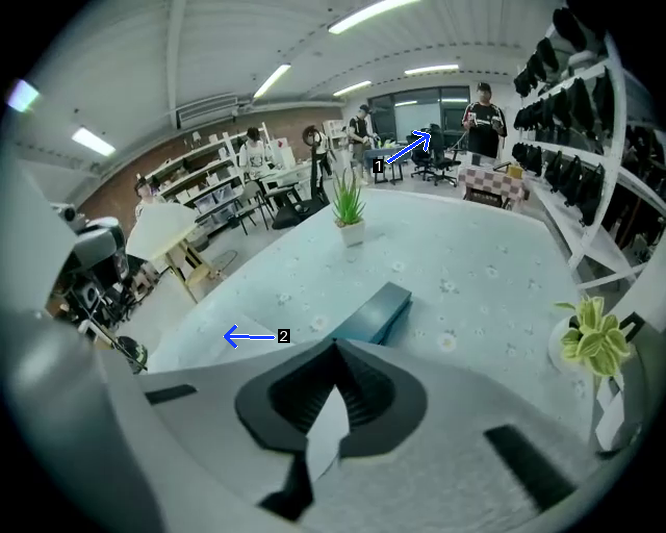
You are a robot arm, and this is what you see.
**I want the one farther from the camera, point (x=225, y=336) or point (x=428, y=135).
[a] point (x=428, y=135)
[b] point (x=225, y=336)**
[a]

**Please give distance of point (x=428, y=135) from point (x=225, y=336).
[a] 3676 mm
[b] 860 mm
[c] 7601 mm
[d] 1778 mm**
[a]

